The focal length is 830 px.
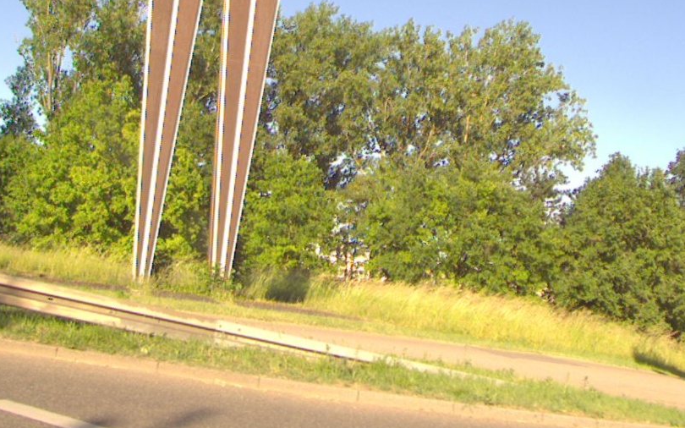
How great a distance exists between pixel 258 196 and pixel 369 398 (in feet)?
191

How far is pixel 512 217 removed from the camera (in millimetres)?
58312

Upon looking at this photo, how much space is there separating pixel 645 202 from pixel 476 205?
1263 centimetres

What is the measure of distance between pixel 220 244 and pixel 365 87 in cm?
5586

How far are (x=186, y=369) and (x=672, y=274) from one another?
183ft

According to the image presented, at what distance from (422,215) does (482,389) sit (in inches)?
1857

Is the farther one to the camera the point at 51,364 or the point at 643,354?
the point at 643,354

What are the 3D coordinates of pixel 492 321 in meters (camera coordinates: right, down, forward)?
(3.48, 2.42, 19.52)

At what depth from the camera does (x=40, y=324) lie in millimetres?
9262

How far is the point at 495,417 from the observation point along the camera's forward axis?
8.58 meters

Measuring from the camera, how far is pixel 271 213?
5589 centimetres

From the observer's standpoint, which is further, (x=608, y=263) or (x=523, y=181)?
(x=523, y=181)

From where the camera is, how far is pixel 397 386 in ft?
29.3

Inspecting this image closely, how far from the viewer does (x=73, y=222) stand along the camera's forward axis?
50097 millimetres

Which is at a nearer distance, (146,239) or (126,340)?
(126,340)

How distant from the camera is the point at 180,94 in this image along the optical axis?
21522 mm

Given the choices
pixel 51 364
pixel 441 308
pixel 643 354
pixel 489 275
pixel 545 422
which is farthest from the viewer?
pixel 489 275

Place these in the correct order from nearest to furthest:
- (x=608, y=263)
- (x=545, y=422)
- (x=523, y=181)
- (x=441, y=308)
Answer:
(x=545, y=422)
(x=441, y=308)
(x=608, y=263)
(x=523, y=181)

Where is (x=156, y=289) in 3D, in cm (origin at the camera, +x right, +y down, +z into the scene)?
(-432, 169, 1917)

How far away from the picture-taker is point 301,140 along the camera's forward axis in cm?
7773

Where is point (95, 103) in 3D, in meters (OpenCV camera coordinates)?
(-16.41, -7.01, 54.80)

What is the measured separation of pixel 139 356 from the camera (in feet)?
27.3

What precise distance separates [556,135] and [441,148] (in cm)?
1038
